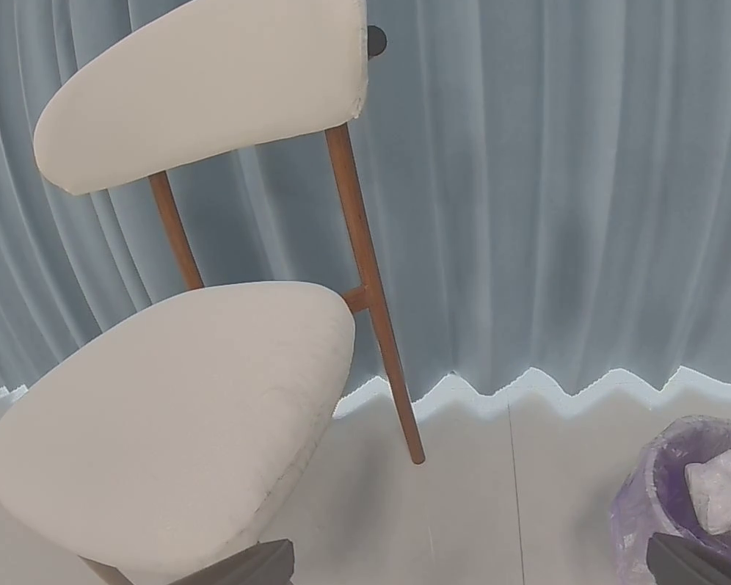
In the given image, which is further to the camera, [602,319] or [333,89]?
[602,319]

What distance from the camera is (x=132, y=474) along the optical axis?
0.790ft

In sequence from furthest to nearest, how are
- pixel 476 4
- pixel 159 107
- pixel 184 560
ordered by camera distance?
pixel 476 4 → pixel 159 107 → pixel 184 560

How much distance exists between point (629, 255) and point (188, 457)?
0.786m

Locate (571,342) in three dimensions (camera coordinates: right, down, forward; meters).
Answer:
(0.419, 0.095, 0.702)

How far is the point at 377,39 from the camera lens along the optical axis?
13.06 inches

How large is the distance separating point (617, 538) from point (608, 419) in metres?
0.437

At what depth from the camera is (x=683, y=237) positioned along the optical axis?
563 mm

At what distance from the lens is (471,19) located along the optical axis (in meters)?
0.522

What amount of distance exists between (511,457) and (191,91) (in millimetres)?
782

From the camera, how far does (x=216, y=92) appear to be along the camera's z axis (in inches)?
16.31

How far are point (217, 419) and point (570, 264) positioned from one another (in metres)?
0.642

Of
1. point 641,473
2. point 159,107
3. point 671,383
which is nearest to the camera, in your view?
point 641,473

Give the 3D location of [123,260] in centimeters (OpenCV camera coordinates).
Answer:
(-54.8, -8.6, 82.9)

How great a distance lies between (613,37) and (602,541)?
2.714ft

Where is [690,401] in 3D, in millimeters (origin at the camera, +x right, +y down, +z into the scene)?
(751, 236, 655)

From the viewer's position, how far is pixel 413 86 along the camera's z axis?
24.52 inches

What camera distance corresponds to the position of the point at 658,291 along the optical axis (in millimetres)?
642

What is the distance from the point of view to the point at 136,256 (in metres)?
0.813

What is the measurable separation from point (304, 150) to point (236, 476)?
602 millimetres

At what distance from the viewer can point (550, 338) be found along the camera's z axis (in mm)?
764

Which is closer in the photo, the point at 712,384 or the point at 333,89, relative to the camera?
the point at 333,89
